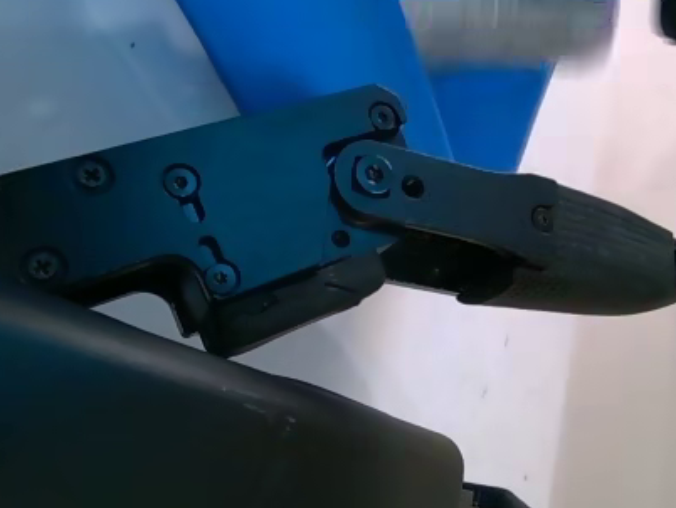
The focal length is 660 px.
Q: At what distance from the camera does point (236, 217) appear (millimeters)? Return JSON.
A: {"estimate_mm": 78}
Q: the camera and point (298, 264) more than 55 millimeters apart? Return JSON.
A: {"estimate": true}
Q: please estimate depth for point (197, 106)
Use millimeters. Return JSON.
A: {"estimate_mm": 215}
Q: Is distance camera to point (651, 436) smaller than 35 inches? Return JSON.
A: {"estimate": true}
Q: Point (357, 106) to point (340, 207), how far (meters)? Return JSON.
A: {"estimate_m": 0.015}
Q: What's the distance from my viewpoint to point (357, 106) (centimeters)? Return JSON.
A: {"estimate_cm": 8.8}
